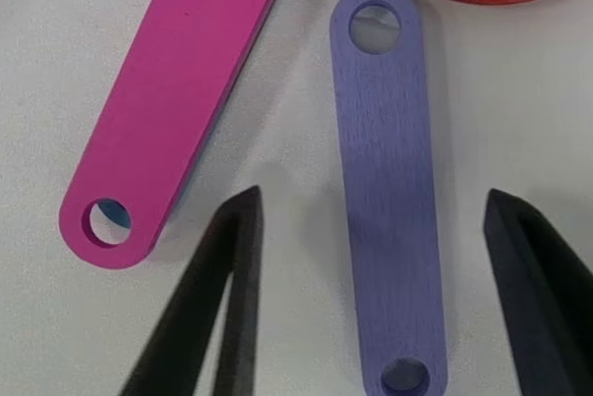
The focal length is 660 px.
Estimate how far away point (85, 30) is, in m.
0.133
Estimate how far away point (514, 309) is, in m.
0.106
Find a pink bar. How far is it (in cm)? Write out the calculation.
Location: (187, 63)
Opposite edges: (138, 30), (236, 78)
Span in the image = √((236 − 138)² + (78 − 30)²) = 109 px
Physical span ≈ 2.0 cm
Distance from the camera = focal length × physical span / span in the image = 660 × 2.0 / 109 = 12.1 cm
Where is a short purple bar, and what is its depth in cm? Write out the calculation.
Location: (390, 206)
Opposite edges: (345, 204), (436, 196)
Span in the image = √((436 − 345)² + (204 − 196)²) = 91 px
Physical span ≈ 1.8 cm
Distance from the camera = focal length × physical span / span in the image = 660 × 1.8 / 91 = 13.1 cm
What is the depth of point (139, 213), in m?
0.128
